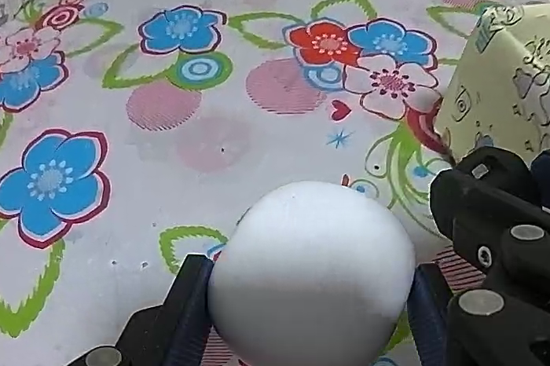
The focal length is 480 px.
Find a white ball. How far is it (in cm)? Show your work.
Position in the image: (309, 283)
Edges: (229, 241), (395, 324)
Apparent size = sqrt((395 - 229)^2 + (324 - 241)^2) = 186 px
True size: about 4.3 cm
Depth = focal length * true size / apparent size = 480 * 4.3 / 186 = 11.1 cm
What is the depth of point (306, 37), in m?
0.39
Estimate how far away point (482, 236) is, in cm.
10.1
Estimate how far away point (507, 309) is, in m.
0.07
